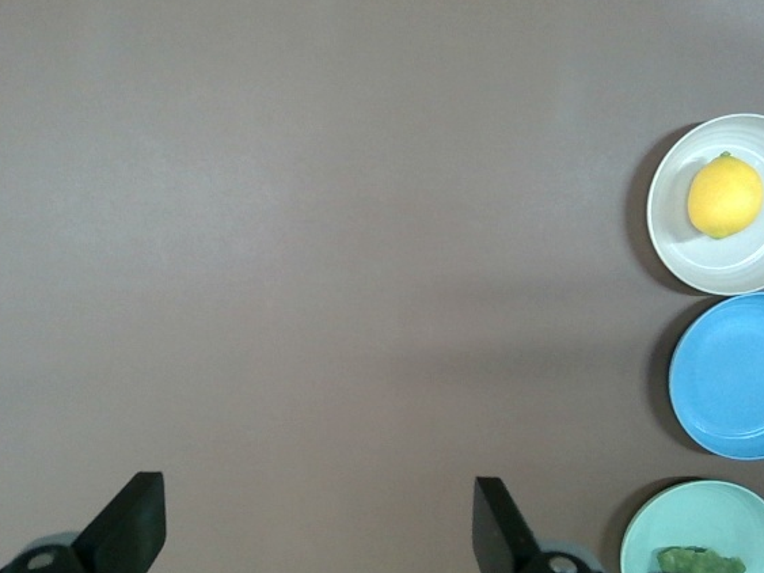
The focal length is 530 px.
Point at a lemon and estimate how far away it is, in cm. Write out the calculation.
Pixel: (726, 196)
Endpoints: (698, 171), (750, 223)
Size in the image = √((750 - 698)² + (223 - 171)²) = 74 px
Real size ≈ 7.4 cm
Depth = focal length × real size / size in the image = 530 × 7.4 / 74 = 53.0 cm
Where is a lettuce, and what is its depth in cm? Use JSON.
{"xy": [700, 564], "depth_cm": 62.9}
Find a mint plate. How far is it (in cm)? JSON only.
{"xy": [654, 535], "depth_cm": 63.4}
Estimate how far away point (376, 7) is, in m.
0.57
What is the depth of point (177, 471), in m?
0.63
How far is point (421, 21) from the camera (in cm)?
57.2
